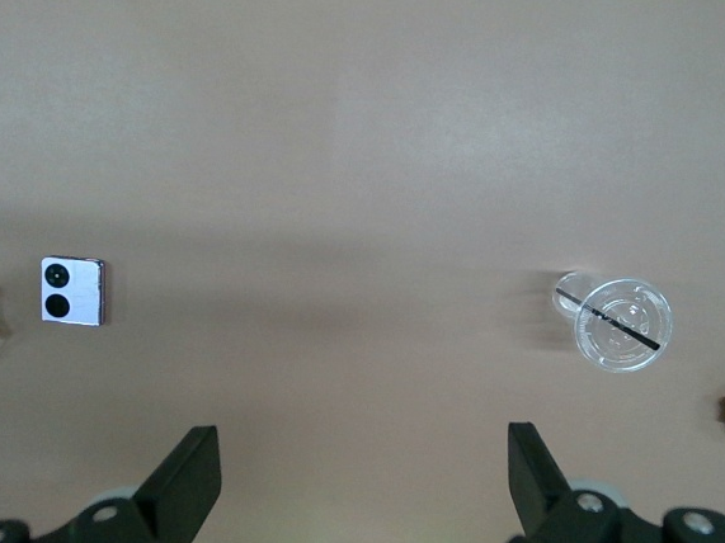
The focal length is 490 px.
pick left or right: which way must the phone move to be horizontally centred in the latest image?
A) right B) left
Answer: A
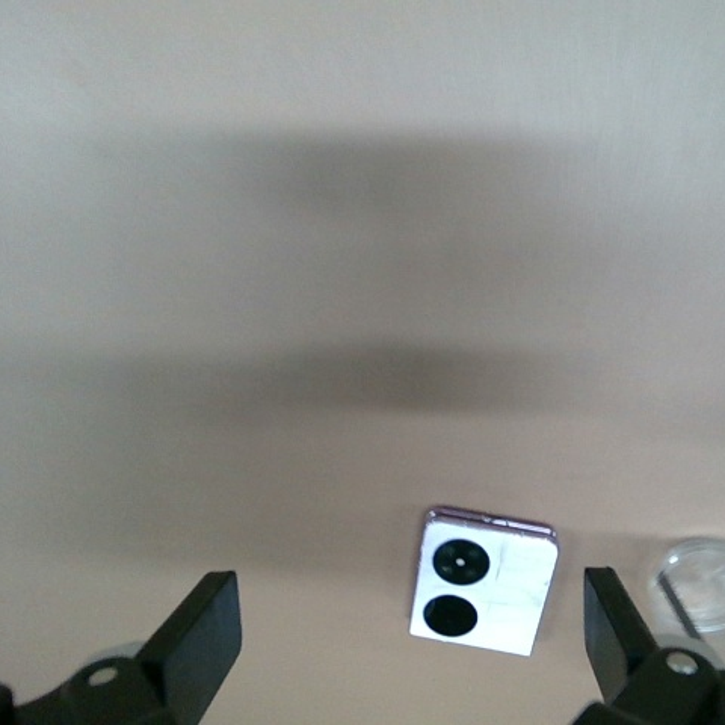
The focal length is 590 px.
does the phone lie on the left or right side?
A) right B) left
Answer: A
